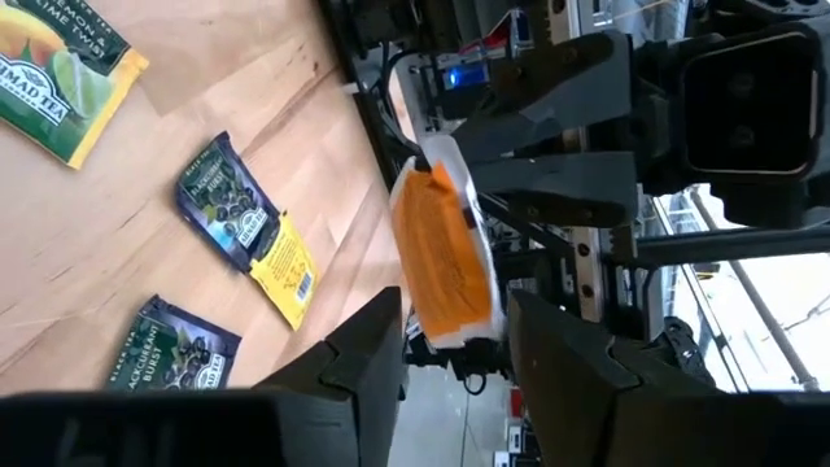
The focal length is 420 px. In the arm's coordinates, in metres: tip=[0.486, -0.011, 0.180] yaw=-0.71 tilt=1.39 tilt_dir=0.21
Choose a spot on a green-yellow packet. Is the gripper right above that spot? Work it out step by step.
Green-yellow packet: pixel (73, 66)
Where the gripper would land: left of the picture
Offset right in the picture ≈ -0.032 m (measured in the arm's xy plane; from this camera angle, the point appears right of the landing spot)
Offset up in the picture ≈ 0.127 m
Picture right, in the arm's axes = (cos(yaw), sin(yaw)) = (cos(-0.71), sin(-0.71)) = (0.758, -0.652)
Picture up, in the arm's axes = (-sin(yaw), cos(yaw)) = (0.652, 0.758)
Move = offset right × picture right + offset up × picture up = -0.032 × (0.758, -0.652) + 0.127 × (0.652, 0.758) = (0.059, 0.117) m
Target = tip + move = (0.486, -0.011) + (0.059, 0.117) = (0.545, 0.106) m
Length of the move = √(0.059² + 0.117²) = 0.131 m
Lined up (within 0.02 m)? 0.131 ≥ 0.02, so no
